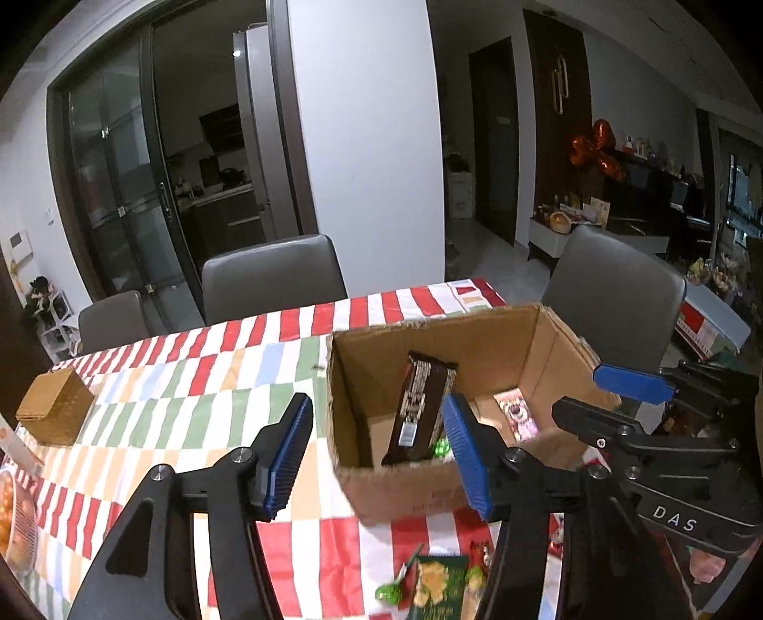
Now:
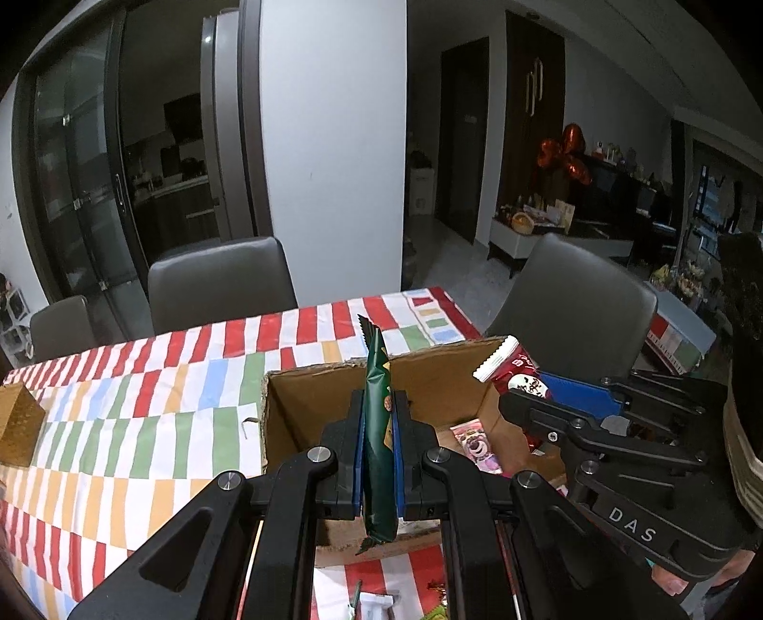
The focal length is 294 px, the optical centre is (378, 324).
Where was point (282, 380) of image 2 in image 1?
[344, 340]
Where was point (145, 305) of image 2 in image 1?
[193, 306]
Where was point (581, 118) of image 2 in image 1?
[609, 114]
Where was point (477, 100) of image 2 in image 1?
[507, 101]
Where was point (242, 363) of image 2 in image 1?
[297, 346]
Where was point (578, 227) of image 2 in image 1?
[615, 224]
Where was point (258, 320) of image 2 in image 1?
[311, 309]
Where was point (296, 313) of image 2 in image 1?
[347, 302]
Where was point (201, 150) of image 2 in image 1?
[242, 159]
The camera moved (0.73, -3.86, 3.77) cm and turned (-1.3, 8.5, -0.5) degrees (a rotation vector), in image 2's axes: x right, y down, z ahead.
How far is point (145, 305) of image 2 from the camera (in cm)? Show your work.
Match in image 1: (193, 306)
Lens distortion: too large to triangulate
Depth ≈ 132.8 cm
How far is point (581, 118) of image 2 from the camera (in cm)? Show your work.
Match in image 1: (609, 114)
Lens distortion: too large to triangulate
Depth ≈ 167.4 cm
